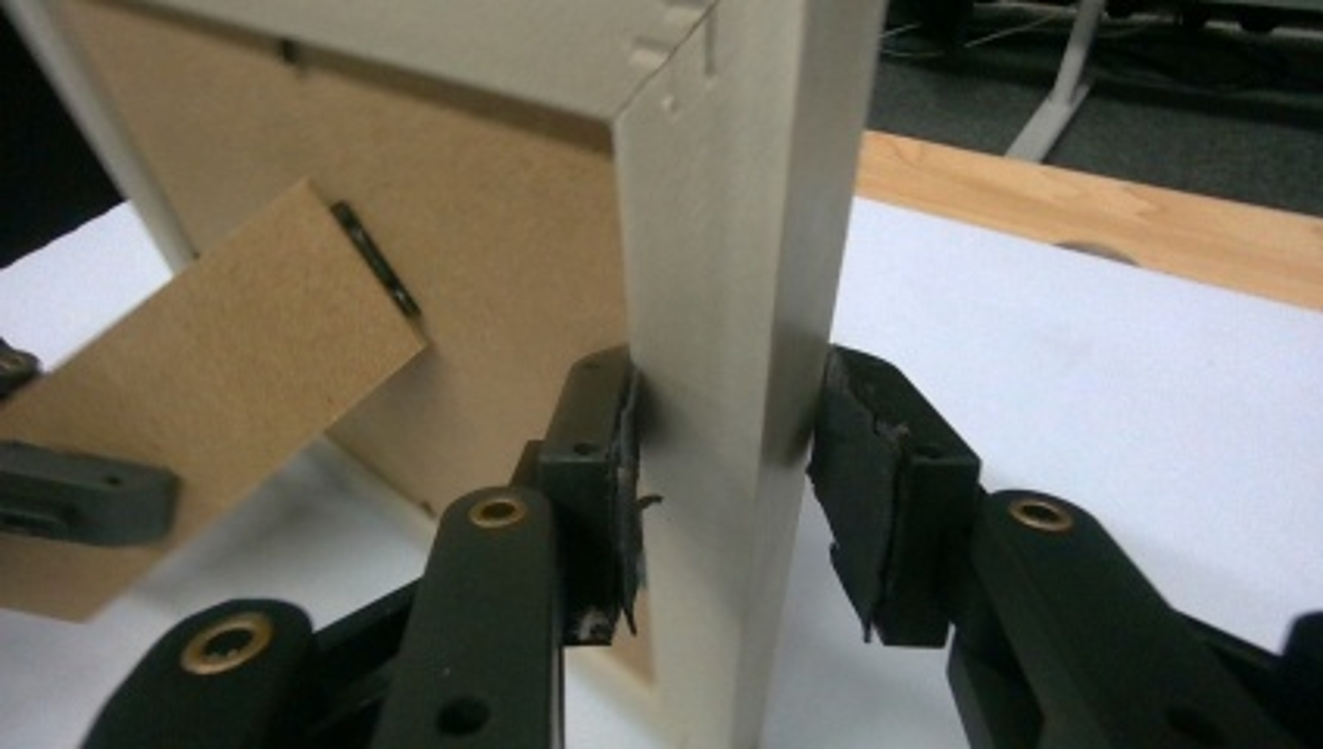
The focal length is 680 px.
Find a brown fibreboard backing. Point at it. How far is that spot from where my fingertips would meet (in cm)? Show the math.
Where the fingertips would meet: pixel (714, 413), depth: about 11.2 cm
Brown fibreboard backing: pixel (232, 366), depth: about 18.2 cm
Forward = object depth - fingertip depth = 18.2 - 11.2 = 7.0 cm
Right of the fingertips: about -12.4 cm
Down from the fingertips: about -0.8 cm
Distance = sqrt(forward^2 + right^2 + down^2) = sqrt(7.0^2 + (-12.4)^2 + (-0.8)^2) = 14.3 cm
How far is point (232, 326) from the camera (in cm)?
17.9
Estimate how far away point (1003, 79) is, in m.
1.608
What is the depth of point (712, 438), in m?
0.093
